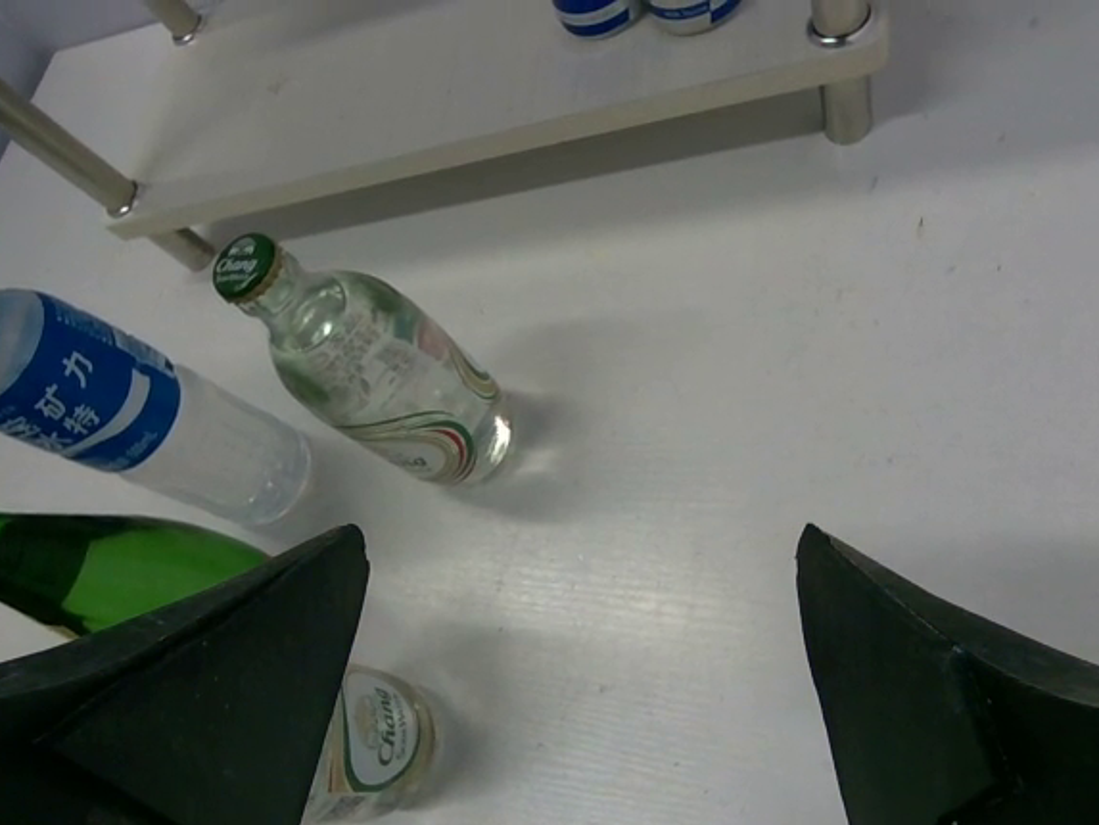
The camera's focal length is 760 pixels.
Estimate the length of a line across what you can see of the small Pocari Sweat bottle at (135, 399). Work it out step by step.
Physical span ≈ 6.0 cm
Edges: (105, 470), (156, 352)
Apparent span = √((156 − 105)² + (470 − 352)²) = 129 px
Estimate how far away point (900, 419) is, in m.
0.336
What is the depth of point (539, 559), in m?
0.371
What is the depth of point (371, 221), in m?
0.506
